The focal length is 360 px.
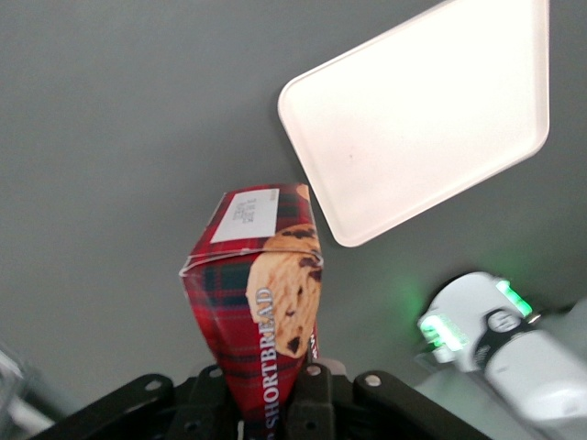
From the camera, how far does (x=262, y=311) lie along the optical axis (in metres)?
0.092

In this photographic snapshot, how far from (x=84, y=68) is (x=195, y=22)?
0.403ft

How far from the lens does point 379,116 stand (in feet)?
1.544

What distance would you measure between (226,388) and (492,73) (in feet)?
1.788

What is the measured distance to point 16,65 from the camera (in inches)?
13.65

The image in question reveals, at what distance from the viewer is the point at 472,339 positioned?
0.599m

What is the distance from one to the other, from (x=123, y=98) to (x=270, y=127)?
0.165 m

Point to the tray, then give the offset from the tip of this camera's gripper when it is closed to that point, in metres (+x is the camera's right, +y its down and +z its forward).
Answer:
[422, 119], offset (0.186, -0.198, 0.326)

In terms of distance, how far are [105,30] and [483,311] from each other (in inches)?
25.82

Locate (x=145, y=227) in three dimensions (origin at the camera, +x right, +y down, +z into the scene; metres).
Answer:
(-0.191, 0.004, 0.449)

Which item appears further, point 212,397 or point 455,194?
point 455,194

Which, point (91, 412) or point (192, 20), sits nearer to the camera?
point (91, 412)

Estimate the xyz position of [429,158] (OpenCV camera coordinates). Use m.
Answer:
(0.195, -0.098, 0.519)

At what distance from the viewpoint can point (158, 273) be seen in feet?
1.575

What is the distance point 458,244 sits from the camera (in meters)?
0.608

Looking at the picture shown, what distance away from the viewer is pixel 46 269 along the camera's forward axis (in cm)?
43.9

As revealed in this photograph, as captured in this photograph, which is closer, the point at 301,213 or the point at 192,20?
the point at 301,213

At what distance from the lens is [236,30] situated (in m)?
0.383
